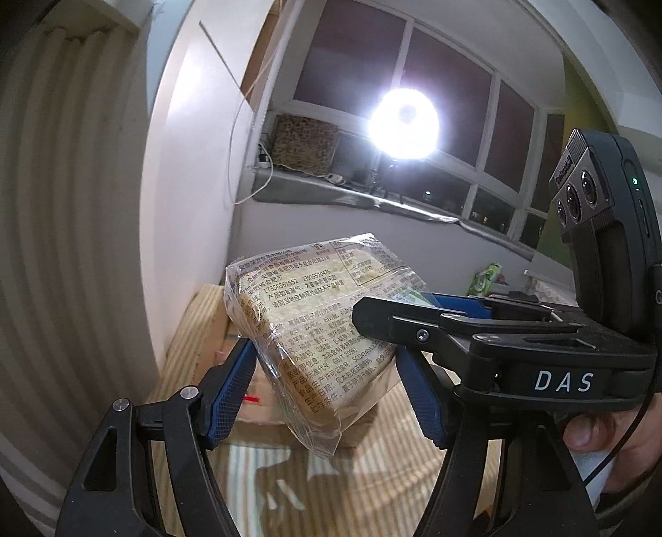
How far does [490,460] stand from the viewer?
0.661ft

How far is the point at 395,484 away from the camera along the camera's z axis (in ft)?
0.587

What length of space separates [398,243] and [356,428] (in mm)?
812

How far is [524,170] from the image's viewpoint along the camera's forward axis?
1667 millimetres

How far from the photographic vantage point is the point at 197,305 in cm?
38.2

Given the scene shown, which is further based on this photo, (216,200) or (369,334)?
(216,200)

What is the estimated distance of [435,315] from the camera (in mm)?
86

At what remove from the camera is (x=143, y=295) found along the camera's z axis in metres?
0.185

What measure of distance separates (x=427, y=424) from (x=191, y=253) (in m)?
0.403

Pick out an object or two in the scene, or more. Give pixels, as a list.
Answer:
- box [257, 409]

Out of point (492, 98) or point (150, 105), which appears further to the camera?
point (492, 98)

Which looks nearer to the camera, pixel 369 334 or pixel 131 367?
pixel 369 334

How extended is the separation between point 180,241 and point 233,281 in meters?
0.249

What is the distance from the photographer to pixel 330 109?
1.288 m

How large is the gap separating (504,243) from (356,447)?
1265 mm

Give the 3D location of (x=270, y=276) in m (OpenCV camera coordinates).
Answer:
(-0.026, 0.001, 0.118)

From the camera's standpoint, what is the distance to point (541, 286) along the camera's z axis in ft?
3.589

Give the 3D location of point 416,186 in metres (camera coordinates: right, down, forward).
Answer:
(0.634, -0.617, 1.621)
